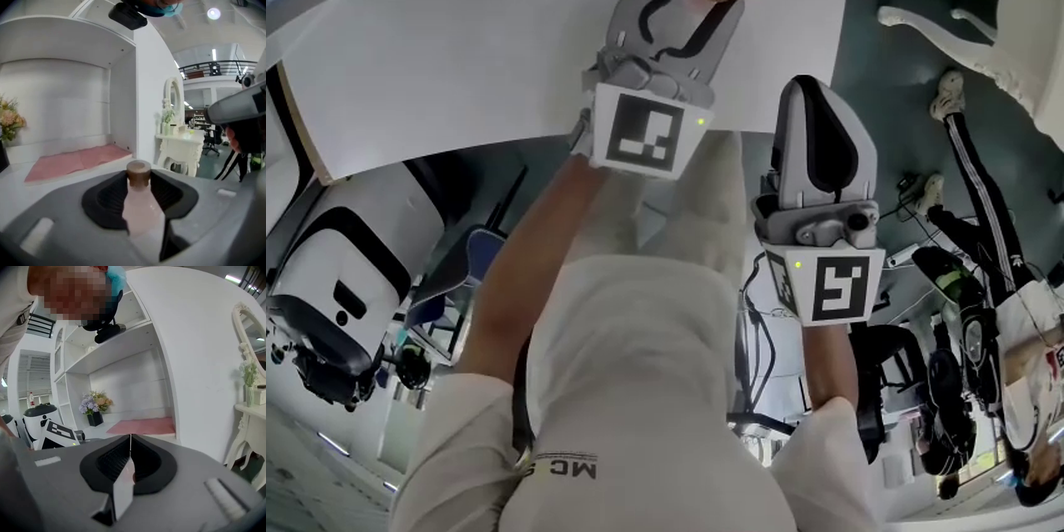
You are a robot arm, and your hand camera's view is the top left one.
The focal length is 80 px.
Q1. How far does the camera sit from the brown cap at column 137, row 173?
Options: 96 millimeters | 136 millimeters
A1. 96 millimeters

Q2. Guess how far the pink mat at column 76, row 161 is from the lens.
Options: 434 millimeters | 240 millimeters | 785 millimeters
A2. 240 millimeters

Q3. What is the depth value of the spot at pixel column 197, row 80?
Options: 3059 millimeters | 1289 millimeters | 1986 millimeters | 837 millimeters
A3. 1986 millimeters

Q4. depth check: the spot at pixel column 100, row 135 vs the spot at pixel column 170, row 159, which is farther
Options: the spot at pixel column 100, row 135 | the spot at pixel column 170, row 159
A4. the spot at pixel column 170, row 159

Q5. Estimate the true distance between the pink mat at column 76, row 161 and the brown cap at column 137, row 173.
Options: 554 millimeters | 262 millimeters | 124 millimeters
A5. 262 millimeters

Q6. Please tell me whether the spot at pixel column 127, row 118 or the spot at pixel column 105, row 126 is farther from the camera.
Options: the spot at pixel column 105, row 126 | the spot at pixel column 127, row 118
A6. the spot at pixel column 105, row 126

Q7. Kindly provide the distance between the spot at pixel column 100, row 135 and the spot at pixel column 105, row 126.
Options: 63 millimeters | 131 millimeters | 275 millimeters
A7. 63 millimeters

